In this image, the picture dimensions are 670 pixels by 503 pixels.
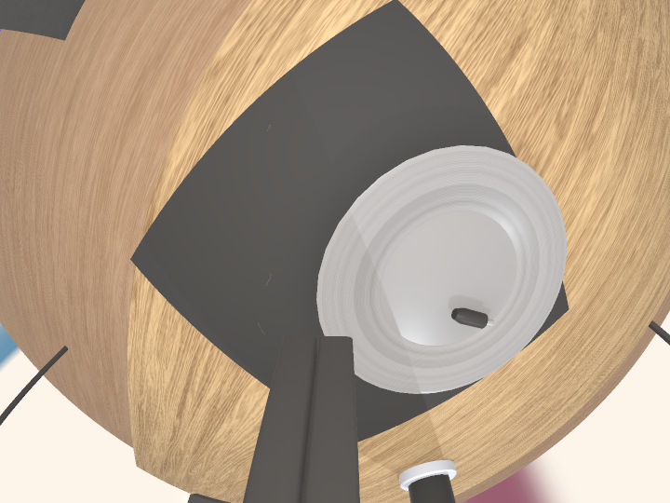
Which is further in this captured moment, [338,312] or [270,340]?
[270,340]

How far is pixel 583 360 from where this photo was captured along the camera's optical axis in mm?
220

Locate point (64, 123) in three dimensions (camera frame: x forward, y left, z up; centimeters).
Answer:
(89.1, 169.0, 80.0)

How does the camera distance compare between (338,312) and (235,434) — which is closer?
(338,312)

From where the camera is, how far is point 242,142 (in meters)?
0.14

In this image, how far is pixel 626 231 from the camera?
15.7cm

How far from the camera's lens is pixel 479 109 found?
134 millimetres

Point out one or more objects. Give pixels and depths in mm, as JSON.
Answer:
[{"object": "plate", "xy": [442, 265], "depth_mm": 168}, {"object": "plug", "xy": [471, 318], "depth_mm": 170}]

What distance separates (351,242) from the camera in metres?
0.15

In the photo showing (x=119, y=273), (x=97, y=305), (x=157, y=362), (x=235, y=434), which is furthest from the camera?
(x=97, y=305)

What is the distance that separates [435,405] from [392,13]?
332 mm

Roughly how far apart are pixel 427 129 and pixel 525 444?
0.53 metres

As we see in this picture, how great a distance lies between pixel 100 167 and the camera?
101.2 cm

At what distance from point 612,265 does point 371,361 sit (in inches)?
10.92

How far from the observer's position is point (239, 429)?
252 millimetres

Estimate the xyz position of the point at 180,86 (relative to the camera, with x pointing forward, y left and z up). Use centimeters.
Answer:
(89.6, 69.6, 74.7)

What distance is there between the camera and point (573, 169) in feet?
0.47

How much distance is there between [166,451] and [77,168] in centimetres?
166.3
